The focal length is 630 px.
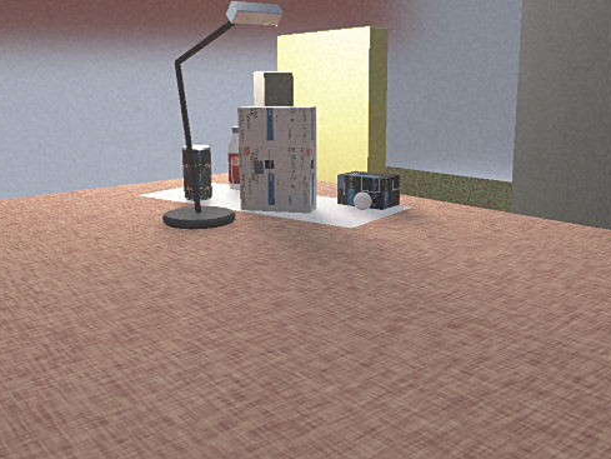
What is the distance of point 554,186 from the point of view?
2.273m

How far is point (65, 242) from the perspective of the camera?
42.91 inches

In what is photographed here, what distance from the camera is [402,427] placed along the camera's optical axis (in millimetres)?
506

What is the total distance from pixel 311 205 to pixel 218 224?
0.224 meters

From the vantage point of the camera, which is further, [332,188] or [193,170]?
[332,188]

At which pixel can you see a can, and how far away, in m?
[201,173], 1.443 m

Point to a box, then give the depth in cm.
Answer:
(278,158), 129.9 cm

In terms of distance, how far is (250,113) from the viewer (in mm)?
1293

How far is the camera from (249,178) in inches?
52.20

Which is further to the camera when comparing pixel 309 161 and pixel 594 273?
pixel 309 161

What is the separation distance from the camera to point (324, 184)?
167.1 centimetres

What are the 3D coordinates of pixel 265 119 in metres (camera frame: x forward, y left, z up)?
(1.288, 0.082, 0.226)

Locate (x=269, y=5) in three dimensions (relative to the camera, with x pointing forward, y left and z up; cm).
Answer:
(101.1, 5.9, 36.2)

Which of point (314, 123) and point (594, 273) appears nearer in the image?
point (594, 273)

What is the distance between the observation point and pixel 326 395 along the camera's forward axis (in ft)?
1.823

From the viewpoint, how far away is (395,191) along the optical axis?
4.486 feet

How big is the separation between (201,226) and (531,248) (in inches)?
22.66

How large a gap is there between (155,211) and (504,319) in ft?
2.715

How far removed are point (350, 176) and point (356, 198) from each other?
0.067 m
